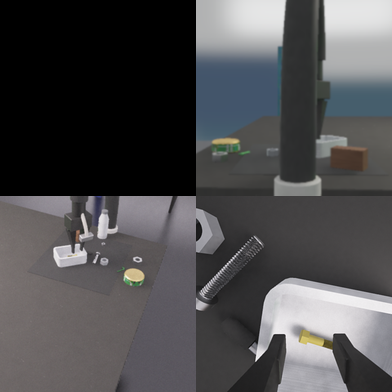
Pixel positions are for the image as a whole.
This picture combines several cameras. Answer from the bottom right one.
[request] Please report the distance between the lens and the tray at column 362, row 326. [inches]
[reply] Maybe 5.2 inches.
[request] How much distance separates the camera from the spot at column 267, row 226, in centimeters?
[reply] Looks like 12.2 centimeters.
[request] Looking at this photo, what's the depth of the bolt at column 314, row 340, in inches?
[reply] Estimated at 5.0 inches.
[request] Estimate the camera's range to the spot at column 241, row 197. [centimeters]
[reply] Its depth is about 11.9 centimeters.
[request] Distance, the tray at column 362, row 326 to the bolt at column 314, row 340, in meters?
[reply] Around 0.050 meters, point to point.
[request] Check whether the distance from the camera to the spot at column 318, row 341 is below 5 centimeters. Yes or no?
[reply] No
